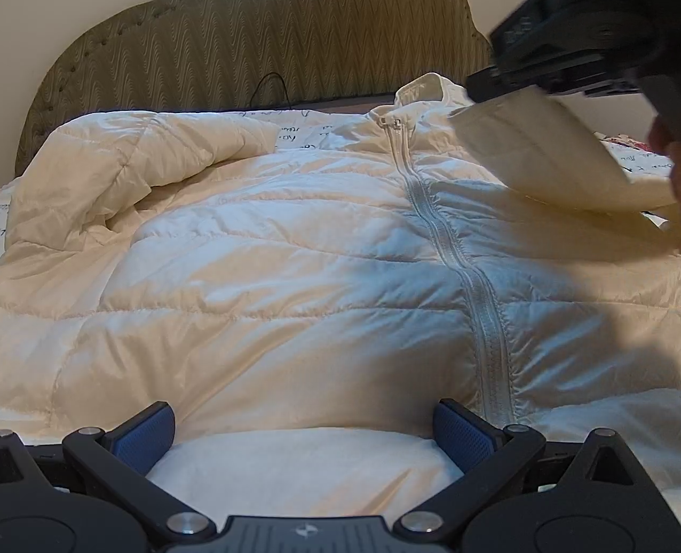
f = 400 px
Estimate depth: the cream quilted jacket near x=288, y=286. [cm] About 16.9 cm
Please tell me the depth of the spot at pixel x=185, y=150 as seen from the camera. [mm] About 273 mm
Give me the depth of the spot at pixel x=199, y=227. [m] About 0.203 m
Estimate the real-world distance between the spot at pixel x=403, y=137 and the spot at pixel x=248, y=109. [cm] About 76.5 cm
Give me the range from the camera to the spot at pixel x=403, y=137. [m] About 0.365 m
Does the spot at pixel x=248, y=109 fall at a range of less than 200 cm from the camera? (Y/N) Y
